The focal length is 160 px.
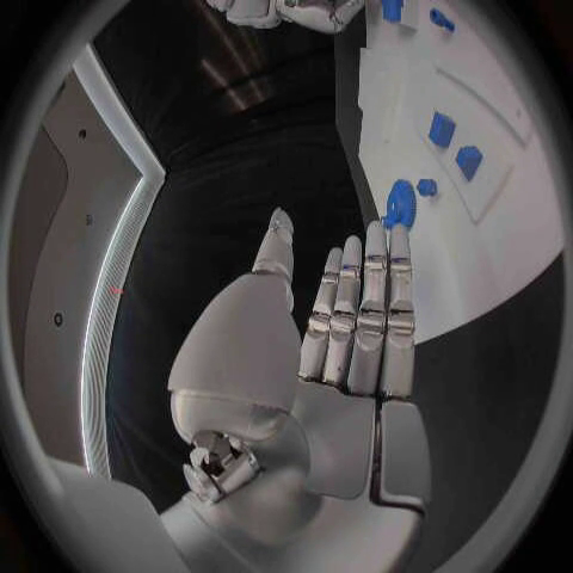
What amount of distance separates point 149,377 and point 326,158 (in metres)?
1.414

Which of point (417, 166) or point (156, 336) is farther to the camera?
point (156, 336)

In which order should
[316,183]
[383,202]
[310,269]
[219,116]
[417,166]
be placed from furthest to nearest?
[219,116]
[316,183]
[310,269]
[383,202]
[417,166]

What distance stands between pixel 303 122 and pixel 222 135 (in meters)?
0.712

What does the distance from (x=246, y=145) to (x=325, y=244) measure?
1.004 metres

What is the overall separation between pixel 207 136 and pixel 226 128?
0.206 metres

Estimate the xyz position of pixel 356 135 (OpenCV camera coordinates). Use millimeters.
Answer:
(180, -314, 323)

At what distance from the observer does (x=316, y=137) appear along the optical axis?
0.923 m

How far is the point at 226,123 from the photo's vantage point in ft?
3.447

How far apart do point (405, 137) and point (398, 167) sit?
0.040 meters

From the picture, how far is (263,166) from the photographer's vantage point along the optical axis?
91.3 cm

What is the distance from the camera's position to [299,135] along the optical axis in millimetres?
971

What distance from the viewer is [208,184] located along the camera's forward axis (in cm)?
100.0

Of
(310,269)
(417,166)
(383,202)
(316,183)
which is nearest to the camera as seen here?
(417,166)

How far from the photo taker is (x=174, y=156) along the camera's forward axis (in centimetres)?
122.2

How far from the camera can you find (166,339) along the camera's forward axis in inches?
26.27

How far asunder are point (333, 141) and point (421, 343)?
1.113 meters

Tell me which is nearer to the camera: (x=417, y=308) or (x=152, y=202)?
(x=417, y=308)

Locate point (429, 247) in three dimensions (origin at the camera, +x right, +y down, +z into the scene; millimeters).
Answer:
(162, -35, 137)

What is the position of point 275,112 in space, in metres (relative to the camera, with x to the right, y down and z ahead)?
(-0.098, -1.139, 1.021)

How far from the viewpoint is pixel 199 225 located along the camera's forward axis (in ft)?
2.833

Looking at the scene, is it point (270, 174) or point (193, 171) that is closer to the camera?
point (270, 174)

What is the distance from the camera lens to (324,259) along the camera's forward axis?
61.5 centimetres
